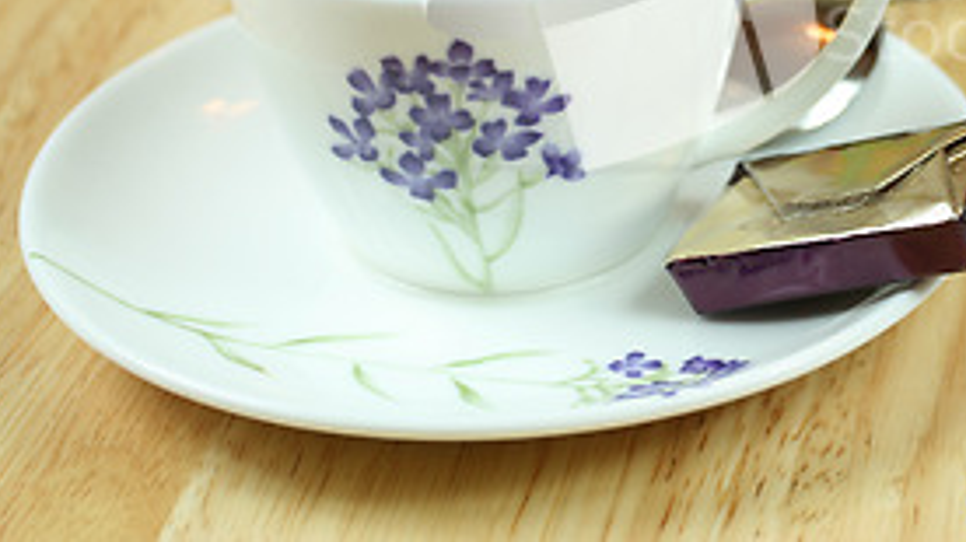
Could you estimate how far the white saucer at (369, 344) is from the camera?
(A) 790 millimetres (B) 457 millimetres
B
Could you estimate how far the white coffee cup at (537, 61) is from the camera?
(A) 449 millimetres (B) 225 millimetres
A
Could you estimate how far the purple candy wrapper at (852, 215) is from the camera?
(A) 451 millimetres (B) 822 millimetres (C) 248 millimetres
A
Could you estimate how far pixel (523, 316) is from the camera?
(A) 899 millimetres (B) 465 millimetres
B
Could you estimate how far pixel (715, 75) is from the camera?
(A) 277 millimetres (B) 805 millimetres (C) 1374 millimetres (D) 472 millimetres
D
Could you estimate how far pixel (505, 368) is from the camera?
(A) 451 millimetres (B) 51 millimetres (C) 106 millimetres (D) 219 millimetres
A
